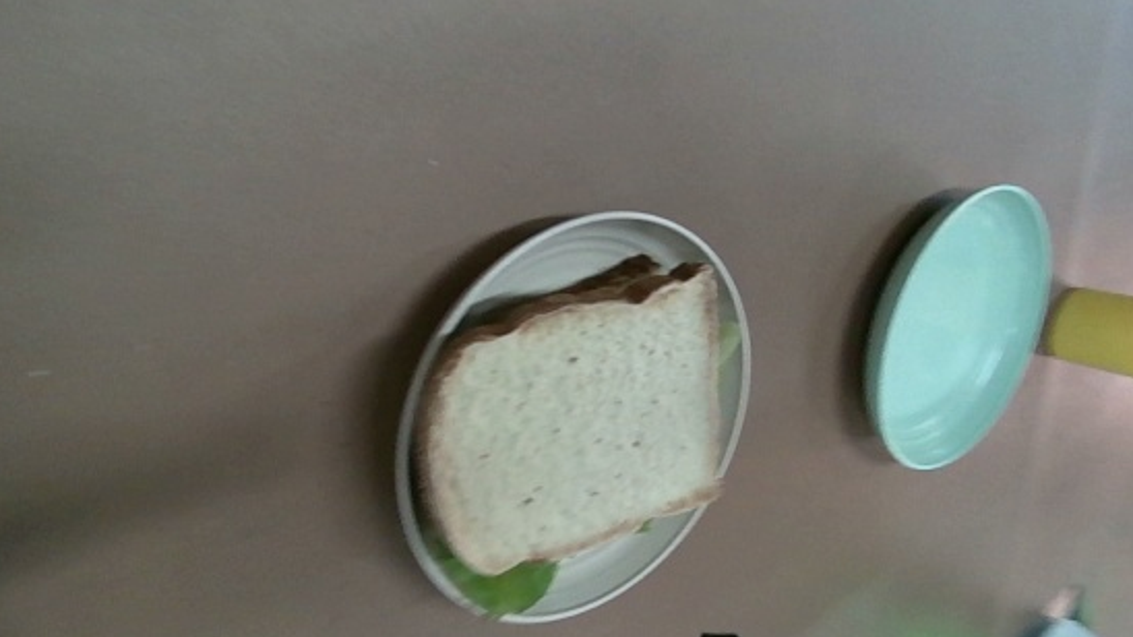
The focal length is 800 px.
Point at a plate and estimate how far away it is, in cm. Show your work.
Position in the image: (962, 302)
Edges: (897, 459), (1016, 188)
Apparent size = √((1016 - 897)² + (459 - 188)²) = 296 px
Actual size ≈ 19.6 cm
Distance from the camera = focal length × actual size / apparent size = 800 × 19.6 / 296 = 53.0 cm
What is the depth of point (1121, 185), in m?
0.673
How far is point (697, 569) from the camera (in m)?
0.488
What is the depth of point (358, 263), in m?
0.311
